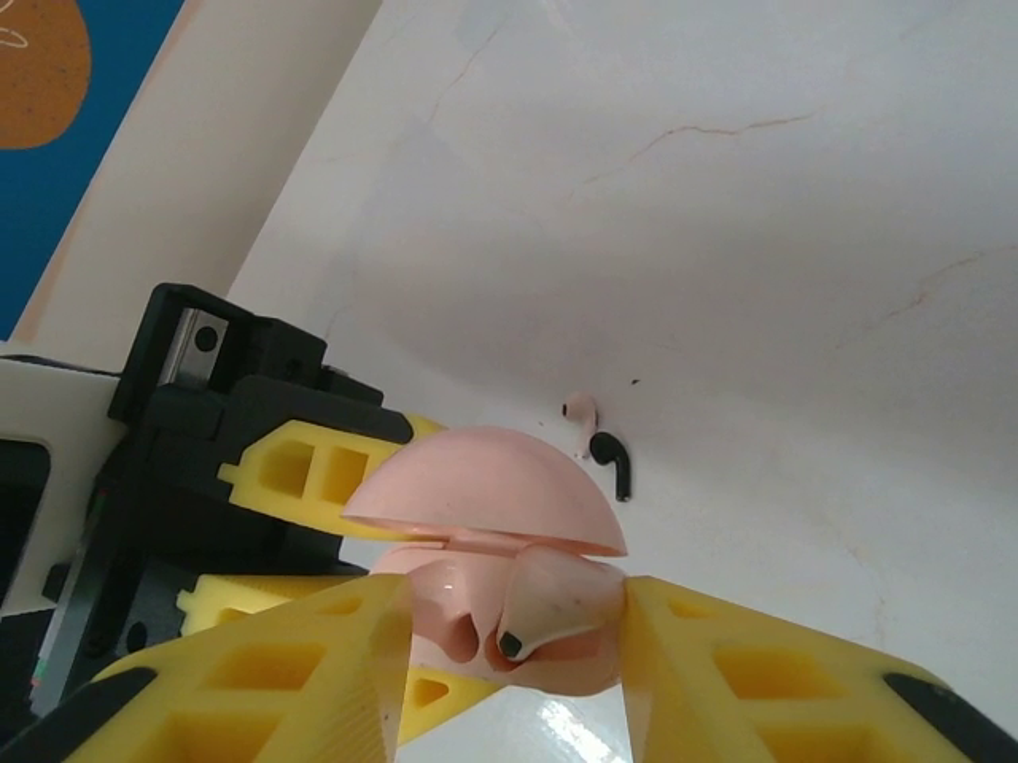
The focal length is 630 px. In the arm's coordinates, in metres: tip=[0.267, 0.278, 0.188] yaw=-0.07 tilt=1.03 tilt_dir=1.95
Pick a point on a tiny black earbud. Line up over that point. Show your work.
Tiny black earbud: at (606, 445)
Spot straight below the gripper: (514, 605)
Error right in the image ≈ -0.067 m, after correcting for the viewing angle (in raw pixels, the point is right of the landing spot)
Error up in the image ≈ 0.084 m
Image right, in the arm's axes = (cos(yaw), sin(yaw)) = (cos(-0.07), sin(-0.07)) = (0.998, -0.070)
Image up, in the arm's axes = (-sin(yaw), cos(yaw)) = (0.070, 0.998)
Move = error right × image right + error up × image up = -0.067 × (0.998, -0.070) + 0.084 × (0.070, 0.998) = (-0.061, 0.089) m
Target = tip + move = (0.267, 0.278) + (-0.061, 0.089) = (0.206, 0.367) m
Length of the move = √((-0.061)² + 0.089²) = 0.108 m
Lined up before the move (within 0.02 m)? 0.108 ≥ 0.02, so no
